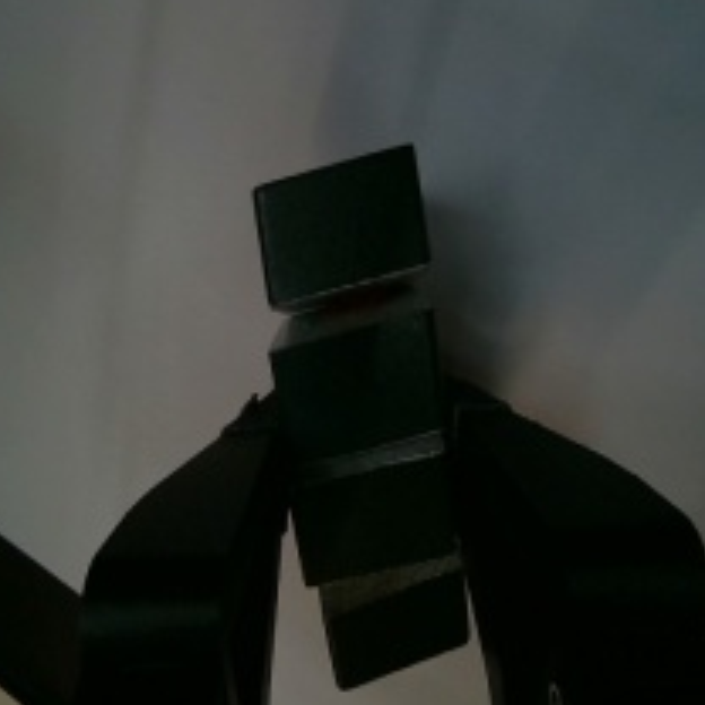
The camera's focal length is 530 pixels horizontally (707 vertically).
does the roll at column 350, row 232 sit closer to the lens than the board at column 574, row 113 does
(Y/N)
Y
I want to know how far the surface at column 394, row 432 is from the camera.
about 0.112 m
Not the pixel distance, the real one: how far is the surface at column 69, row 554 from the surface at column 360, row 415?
about 0.231 m
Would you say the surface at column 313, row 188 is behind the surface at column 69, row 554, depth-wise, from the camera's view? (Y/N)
N
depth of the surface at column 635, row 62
about 0.142 m
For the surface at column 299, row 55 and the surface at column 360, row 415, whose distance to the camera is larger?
the surface at column 299, row 55
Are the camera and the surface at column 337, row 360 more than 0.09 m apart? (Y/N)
Y
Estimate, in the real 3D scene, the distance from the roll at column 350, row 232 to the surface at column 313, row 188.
about 0.010 m
